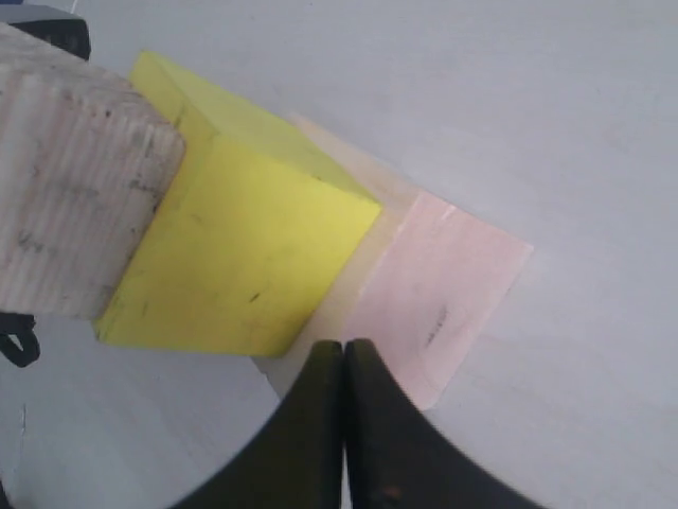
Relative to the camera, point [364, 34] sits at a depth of 30.0cm.
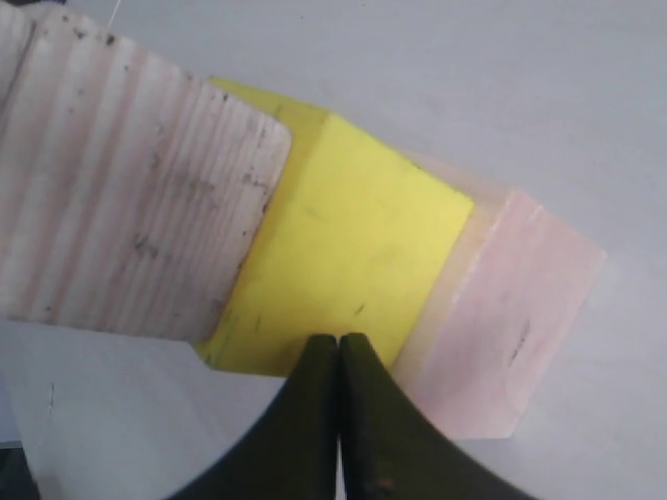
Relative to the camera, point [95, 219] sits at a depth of 8.8cm.
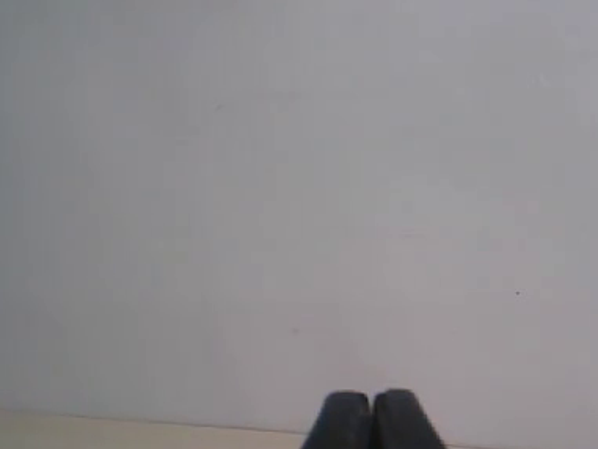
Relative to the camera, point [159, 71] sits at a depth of 70.9cm.
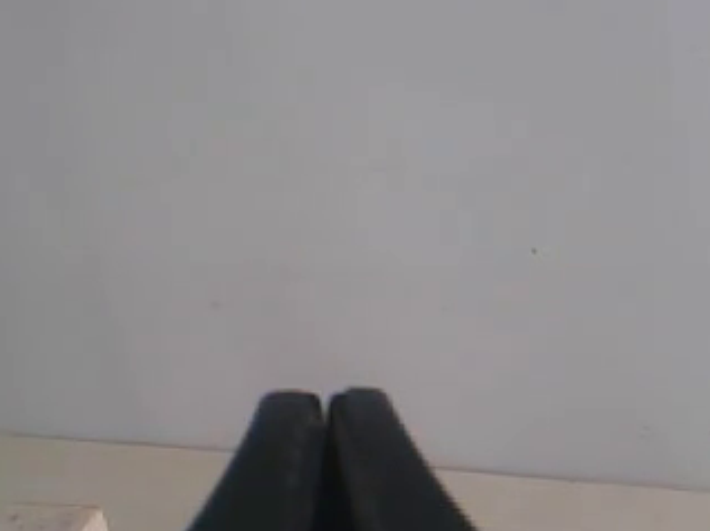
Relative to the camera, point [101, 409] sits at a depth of 86.4cm.
